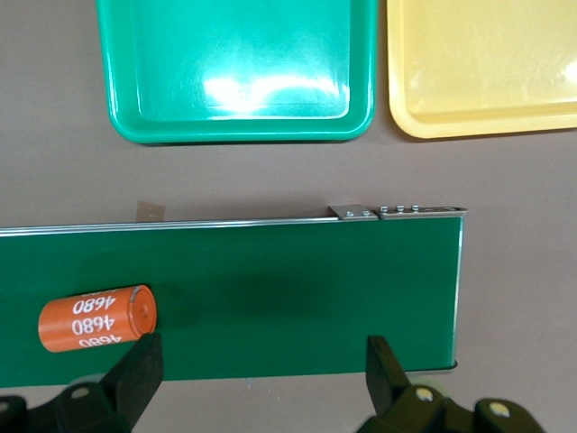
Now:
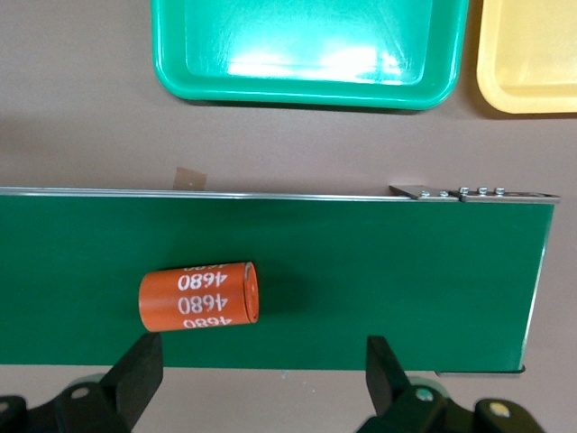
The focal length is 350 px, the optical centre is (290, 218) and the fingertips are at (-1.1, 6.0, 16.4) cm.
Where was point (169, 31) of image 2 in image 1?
[121, 84]
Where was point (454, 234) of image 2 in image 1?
[377, 248]
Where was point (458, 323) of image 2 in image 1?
[391, 327]
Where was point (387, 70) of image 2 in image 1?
[315, 107]
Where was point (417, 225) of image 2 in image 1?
[343, 242]
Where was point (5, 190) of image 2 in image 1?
out of view
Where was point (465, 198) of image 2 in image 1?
[383, 216]
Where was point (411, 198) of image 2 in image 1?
[338, 218]
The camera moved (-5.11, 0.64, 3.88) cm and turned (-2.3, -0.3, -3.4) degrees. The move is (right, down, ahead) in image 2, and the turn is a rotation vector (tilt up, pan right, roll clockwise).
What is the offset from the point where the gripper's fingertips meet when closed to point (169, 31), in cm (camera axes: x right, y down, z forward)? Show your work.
Match in image 1: (121, 84)
Lens distortion: small
With the camera's turn undone = (121, 84) rotated by (2.3, 0.3, 3.4) degrees = (129, 58)
Parallax in x = 129 - 169 = -40 px
Pixels from centre = 129 - 290 = -161 px
Depth = (focal length * move right - pixels from centre * move ahead) / parallax = (350 * (-5.11) - (-161) * 3.88) / (-40) = (-1788.5 - (-624.68)) / (-40) = -1163.82 / (-40) = 29.1 cm
Right of the camera ≈ -10.1 cm
Down from the camera ≈ -15.8 cm
From the fingertips = (right, down, depth) - fingertips = (-10.1, -15.8, 29.1) - (-1.1, 6.0, 16.4) = (-9.0, -21.8, 12.7) cm
Between the fingers? no
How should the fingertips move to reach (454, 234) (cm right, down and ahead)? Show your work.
Match in image 1: (377, 248)
Lens distortion: small
With the camera's turn undone = (377, 248) rotated by (2.3, 0.3, 3.4) degrees = (377, 239)
Parallax in x = 377 - 454 = -77 px
Pixels from centre = 377 - 290 = 87 px
Depth = (focal length * move right - pixels from centre * move ahead) / parallax = (350 * (-5.11) - 87 * 3.88) / (-77) = (-1788.5 - 337.56) / (-77) = -2126.06 / (-77) = 27.6 cm
Right of the camera = (x - centre x) * depth / focal length = (454 - 290) * 27.6 / 350 = 12.9 cm
Down from the camera = (y - centre y) * depth / focal length = (234 - 218) * 27.6 / 350 = 1.3 cm
From the fingertips = (right, down, depth) - fingertips = (12.9, 1.3, 27.6) - (-1.1, 6.0, 16.4) = (14.0, -4.7, 11.2) cm
Between the fingers? no
